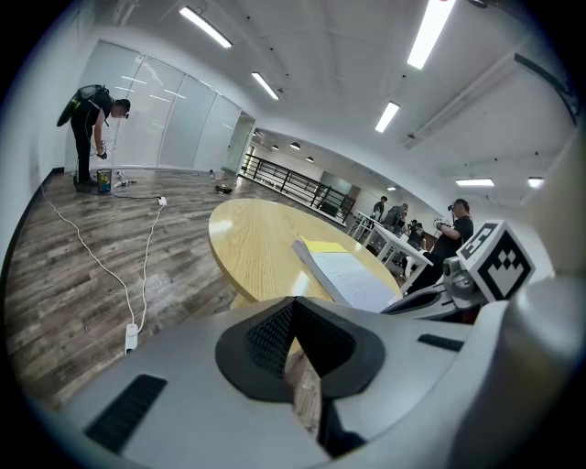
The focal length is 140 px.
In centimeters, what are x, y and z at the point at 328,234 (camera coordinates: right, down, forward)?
(13.4, 0.8, 53.1)

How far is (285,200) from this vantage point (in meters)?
4.465

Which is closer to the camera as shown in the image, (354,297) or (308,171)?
(354,297)

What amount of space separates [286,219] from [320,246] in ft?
0.600

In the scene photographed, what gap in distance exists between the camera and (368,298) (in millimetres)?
220

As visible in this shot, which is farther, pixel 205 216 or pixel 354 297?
pixel 205 216

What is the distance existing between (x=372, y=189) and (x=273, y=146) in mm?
4635

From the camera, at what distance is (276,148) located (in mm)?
5613

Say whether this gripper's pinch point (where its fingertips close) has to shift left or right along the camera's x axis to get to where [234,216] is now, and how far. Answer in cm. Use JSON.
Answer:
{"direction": "left", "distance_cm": 15.2}

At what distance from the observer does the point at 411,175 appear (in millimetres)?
3586

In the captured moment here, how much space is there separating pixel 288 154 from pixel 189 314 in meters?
6.272

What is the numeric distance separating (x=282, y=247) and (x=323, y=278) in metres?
0.106

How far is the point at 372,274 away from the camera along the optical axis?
0.323 metres

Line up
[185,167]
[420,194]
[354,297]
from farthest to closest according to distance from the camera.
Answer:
[420,194]
[185,167]
[354,297]

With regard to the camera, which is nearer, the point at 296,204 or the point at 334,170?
the point at 296,204

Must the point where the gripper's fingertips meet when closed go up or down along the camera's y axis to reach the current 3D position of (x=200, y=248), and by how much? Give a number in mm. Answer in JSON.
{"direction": "down", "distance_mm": 99}

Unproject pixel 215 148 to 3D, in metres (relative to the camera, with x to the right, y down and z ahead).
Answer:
(-2.491, -2.650, 3.677)

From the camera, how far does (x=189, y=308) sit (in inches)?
25.59

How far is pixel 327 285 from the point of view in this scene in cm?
22.2

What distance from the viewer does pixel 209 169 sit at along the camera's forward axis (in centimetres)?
393.1

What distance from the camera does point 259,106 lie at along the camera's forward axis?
13.291 ft

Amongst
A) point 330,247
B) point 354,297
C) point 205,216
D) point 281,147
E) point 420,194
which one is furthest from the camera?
point 281,147

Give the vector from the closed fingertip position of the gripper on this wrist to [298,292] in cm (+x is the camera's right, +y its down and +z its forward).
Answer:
(-0.2, 3.5, 8.2)

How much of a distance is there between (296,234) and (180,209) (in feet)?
6.054

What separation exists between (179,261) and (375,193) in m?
6.081

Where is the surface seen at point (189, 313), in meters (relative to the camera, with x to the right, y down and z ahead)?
(-0.610, 0.477, 0.622)

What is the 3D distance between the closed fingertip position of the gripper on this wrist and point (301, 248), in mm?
179
